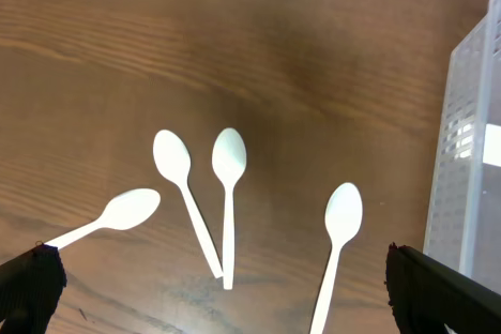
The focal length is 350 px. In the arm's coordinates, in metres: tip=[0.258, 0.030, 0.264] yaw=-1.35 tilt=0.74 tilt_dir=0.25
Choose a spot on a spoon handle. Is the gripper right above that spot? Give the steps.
Spoon handle: pixel (194, 214)
Going straight down, the gripper lands at: (226, 249)
Offset right in the image ≈ -0.034 m
Offset up in the image ≈ 0.035 m
Image right, in the arm's axes = (cos(yaw), sin(yaw)) = (cos(-1.35), sin(-1.35)) = (0.219, -0.976)
Image up, in the arm's axes = (-sin(yaw), cos(yaw)) = (0.976, 0.219)
Move = offset right · image right + offset up · image up = -0.034 · (0.219, -0.976) + 0.035 · (0.976, 0.219) = (0.027, 0.041) m
New position = tip + move = (0.258, 0.030) + (0.027, 0.041) = (0.285, 0.071) m
Distance to move = √(0.027² + 0.041²) = 0.049 m
Lined up (within 0.02 m)? 0.049 ≥ 0.02, so no
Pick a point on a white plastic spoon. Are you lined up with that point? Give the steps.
White plastic spoon: pixel (170, 153)
Going straight down, the gripper lands at: (226, 249)
Offset right in the image ≈ -0.062 m
Offset up in the image ≈ 0.102 m
Image right, in the arm's axes = (cos(yaw), sin(yaw)) = (cos(-1.35), sin(-1.35)) = (0.219, -0.976)
Image up, in the arm's axes = (-sin(yaw), cos(yaw)) = (0.976, 0.219)
Move = offset right · image right + offset up · image up = -0.062 · (0.219, -0.976) + 0.102 · (0.976, 0.219) = (0.086, 0.083) m
New position = tip + move = (0.258, 0.030) + (0.086, 0.083) = (0.344, 0.113) m
Distance to move = √(0.086² + 0.083²) = 0.120 m
Lined up (within 0.02 m)? 0.120 ≥ 0.02, so no
